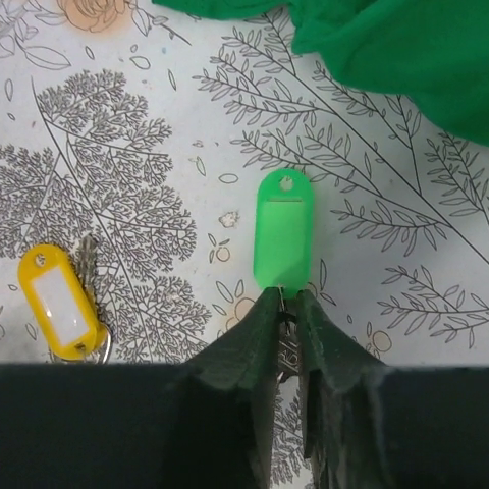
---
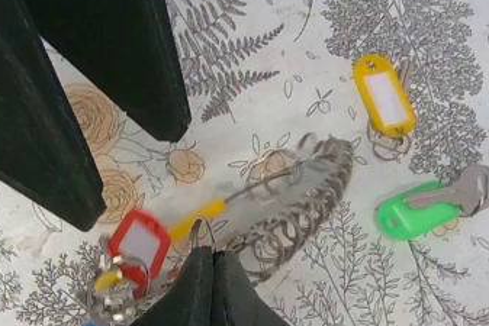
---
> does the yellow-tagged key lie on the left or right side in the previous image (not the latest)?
left
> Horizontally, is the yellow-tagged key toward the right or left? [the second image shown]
right
